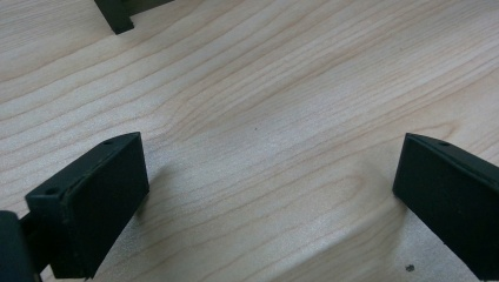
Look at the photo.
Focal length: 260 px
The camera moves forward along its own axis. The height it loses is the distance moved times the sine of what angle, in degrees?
66
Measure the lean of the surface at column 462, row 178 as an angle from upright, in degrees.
6
